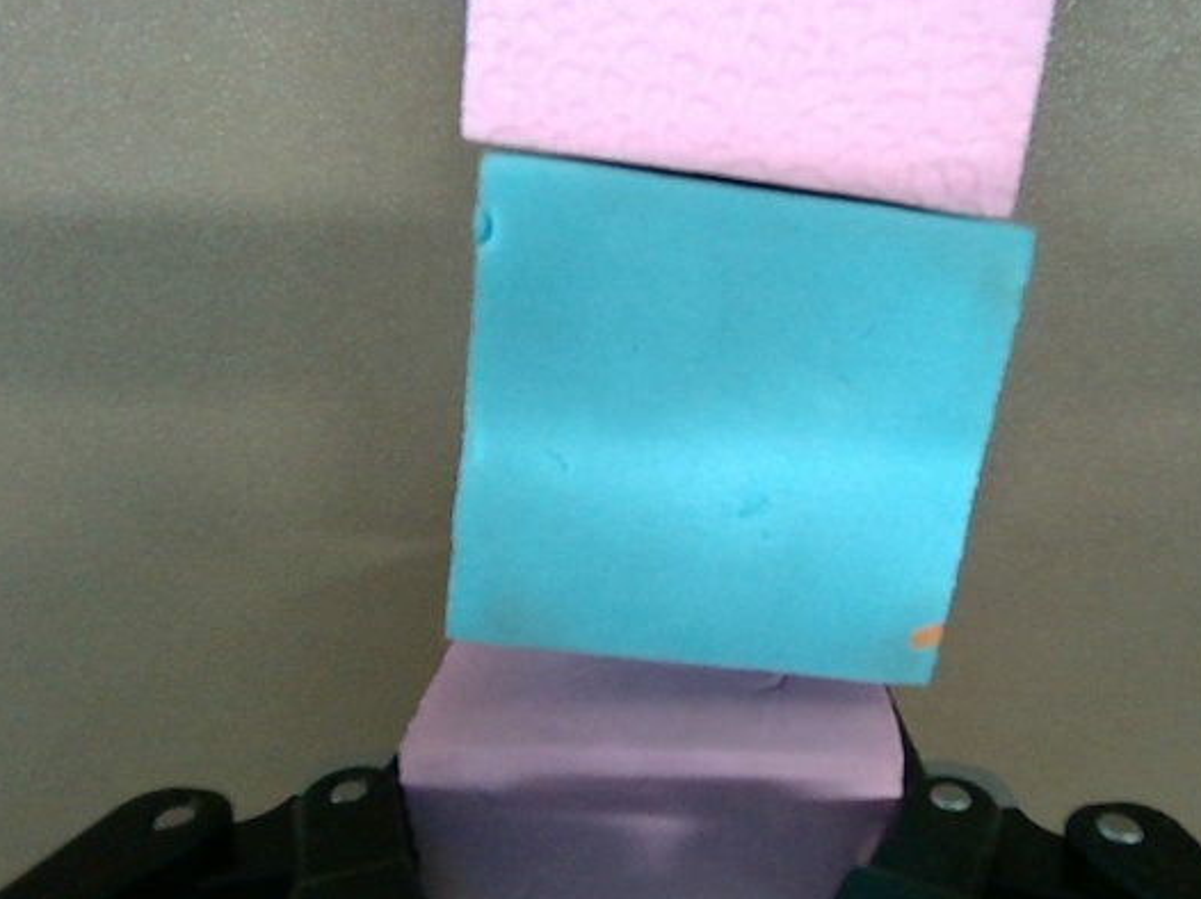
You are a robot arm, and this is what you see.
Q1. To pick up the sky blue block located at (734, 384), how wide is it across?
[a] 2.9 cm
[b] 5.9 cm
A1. b

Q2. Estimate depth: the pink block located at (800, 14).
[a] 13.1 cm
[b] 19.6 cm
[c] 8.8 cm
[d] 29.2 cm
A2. c

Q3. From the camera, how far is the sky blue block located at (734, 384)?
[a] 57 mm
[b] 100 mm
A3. b

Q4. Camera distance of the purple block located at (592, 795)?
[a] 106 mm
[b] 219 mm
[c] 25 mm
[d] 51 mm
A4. a

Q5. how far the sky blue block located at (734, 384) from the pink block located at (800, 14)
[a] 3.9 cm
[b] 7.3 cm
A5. a

